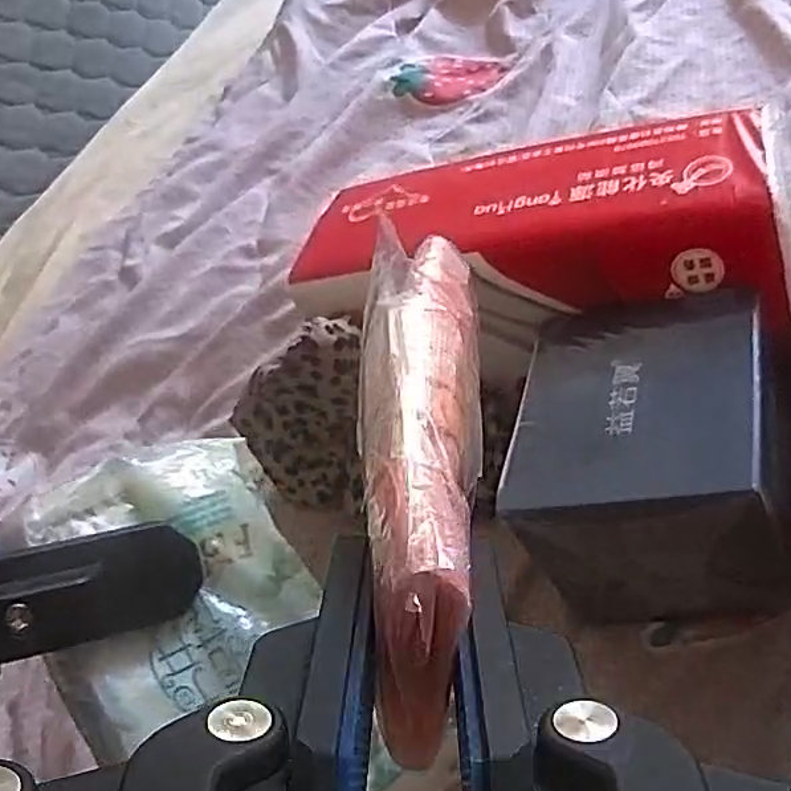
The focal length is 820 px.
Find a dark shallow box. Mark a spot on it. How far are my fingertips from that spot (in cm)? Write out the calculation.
Where the fingertips would meet: at (427, 576), depth: about 12.9 cm
Dark shallow box: at (645, 473), depth: about 20.5 cm
Ahead = object depth - fingertip depth = 20.5 - 12.9 = 7.6 cm
Right of the fingertips: about 5.7 cm
Down from the fingertips: about -0.5 cm
Straight-line distance = sqrt(ahead^2 + right^2 + down^2) = sqrt(7.6^2 + 5.7^2 + (-0.5)^2) = 9.5 cm
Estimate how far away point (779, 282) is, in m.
0.230
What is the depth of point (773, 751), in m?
0.194
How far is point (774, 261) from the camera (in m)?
0.227
